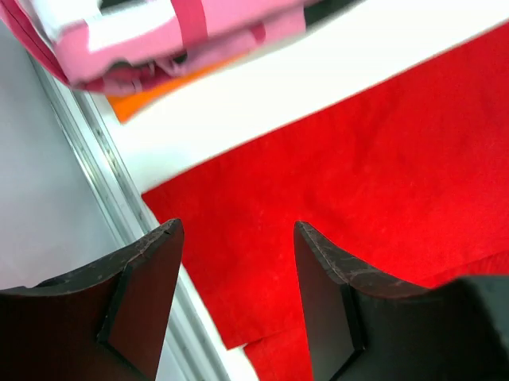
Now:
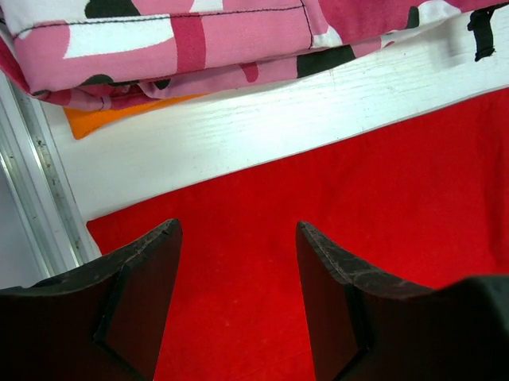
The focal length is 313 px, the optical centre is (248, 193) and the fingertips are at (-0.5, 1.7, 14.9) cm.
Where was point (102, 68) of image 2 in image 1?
[119, 55]
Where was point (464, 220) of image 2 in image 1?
out of view
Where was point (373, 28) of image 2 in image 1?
out of view
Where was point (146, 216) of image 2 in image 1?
[188, 185]
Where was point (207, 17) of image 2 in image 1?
out of view
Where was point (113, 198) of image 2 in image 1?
[160, 170]
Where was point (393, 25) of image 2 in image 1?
out of view
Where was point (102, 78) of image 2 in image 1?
[123, 64]
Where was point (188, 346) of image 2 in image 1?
[242, 298]
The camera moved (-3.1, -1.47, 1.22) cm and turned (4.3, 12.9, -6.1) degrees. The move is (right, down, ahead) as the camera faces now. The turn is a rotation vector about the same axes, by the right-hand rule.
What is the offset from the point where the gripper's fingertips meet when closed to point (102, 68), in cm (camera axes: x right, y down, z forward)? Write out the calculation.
Match in image 1: (119, 55)
Lens distortion: small
Without the rotation = (119, 55) rotated by (-4.3, -12.9, 6.1) degrees = (50, 49)
Parallax in x = 50 − 102 = -52 px
Pixels from centre = 50 − 248 = -198 px
Depth = (focal length × move right − pixels from centre × move ahead) ÷ parallax = (313 × (-3.1) − (-198) × 1.22) ÷ (-52) = (-970.3 − (-241.56)) ÷ (-52) = -728.74 ÷ (-52) = 14.0 cm
Right of the camera = (x − centre x) × depth ÷ focal length = (102 − 248) × 14.0 ÷ 313 = -6.5 cm
Down from the camera = (y − centre y) × depth ÷ focal length = (68 − 193) × 14.0 ÷ 313 = -5.6 cm
Offset = (right, down, depth) − fingertips = (-6.5, -5.6, 14.0) − (-0.5, 1.7, 14.9) = (-6.0, -7.3, -0.9) cm
Between the fingers? no
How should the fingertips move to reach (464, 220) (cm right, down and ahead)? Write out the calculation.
Match in image 1: out of view, so can't triangulate
Estimated depth ≈ 30.0 cm
Right of the camera ≈ 20.9 cm
Down from the camera ≈ 2.6 cm
Offset = (right, down, depth) − fingertips = (20.9, 2.6, 30.0) − (-0.5, 1.7, 14.9) = (21.4, 0.9, 15.1) cm
Between the fingers? no
